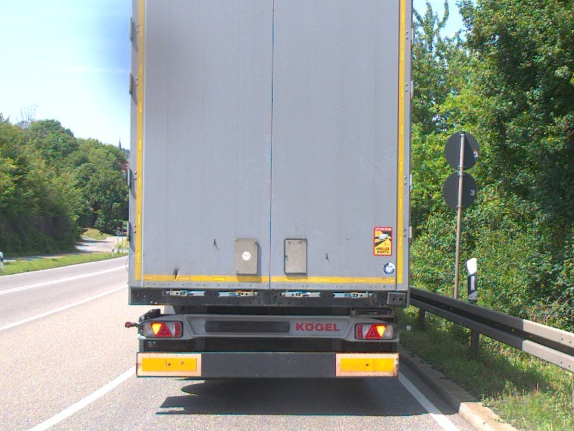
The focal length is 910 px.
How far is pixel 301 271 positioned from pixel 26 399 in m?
2.98

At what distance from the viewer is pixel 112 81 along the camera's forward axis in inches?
320

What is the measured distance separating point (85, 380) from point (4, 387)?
915mm

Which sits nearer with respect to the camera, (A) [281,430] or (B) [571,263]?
(A) [281,430]

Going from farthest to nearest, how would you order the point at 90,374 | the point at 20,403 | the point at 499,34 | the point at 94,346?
the point at 499,34
the point at 94,346
the point at 90,374
the point at 20,403

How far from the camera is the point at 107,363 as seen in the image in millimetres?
11759

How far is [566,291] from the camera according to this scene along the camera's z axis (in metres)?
15.3

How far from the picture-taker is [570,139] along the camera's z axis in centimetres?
1607

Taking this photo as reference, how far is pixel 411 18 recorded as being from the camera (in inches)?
322

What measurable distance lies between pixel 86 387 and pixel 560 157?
9.29 metres

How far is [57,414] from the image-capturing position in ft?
27.0

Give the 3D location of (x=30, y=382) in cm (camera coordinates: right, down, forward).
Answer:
(-283, 176, 1014)

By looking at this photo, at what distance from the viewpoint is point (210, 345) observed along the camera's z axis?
8558mm

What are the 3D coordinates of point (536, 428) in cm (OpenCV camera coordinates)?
(200, 163, 724)

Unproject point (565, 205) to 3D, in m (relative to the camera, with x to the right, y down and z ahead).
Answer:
(4.81, -0.16, 15.67)

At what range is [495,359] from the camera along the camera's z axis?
11410 millimetres

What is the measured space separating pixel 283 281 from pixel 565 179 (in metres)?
8.89

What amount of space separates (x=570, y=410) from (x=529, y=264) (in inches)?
386

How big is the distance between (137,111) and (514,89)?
10666 millimetres

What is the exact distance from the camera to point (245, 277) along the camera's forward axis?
8.12 metres

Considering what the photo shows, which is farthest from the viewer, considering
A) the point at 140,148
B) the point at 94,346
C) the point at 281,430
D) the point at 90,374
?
the point at 94,346

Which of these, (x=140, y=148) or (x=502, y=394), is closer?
(x=140, y=148)
